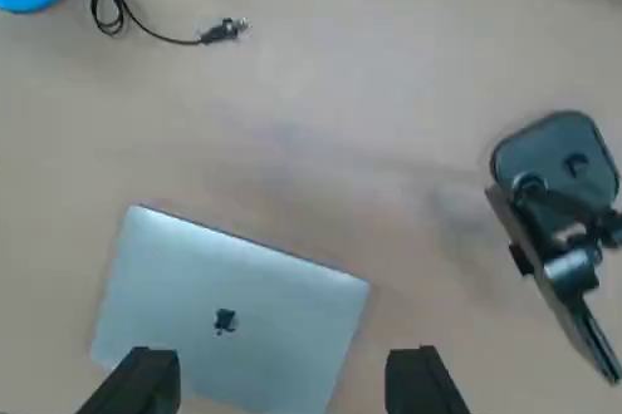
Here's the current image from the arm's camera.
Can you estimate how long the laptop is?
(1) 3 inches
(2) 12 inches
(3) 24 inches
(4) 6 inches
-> (2)
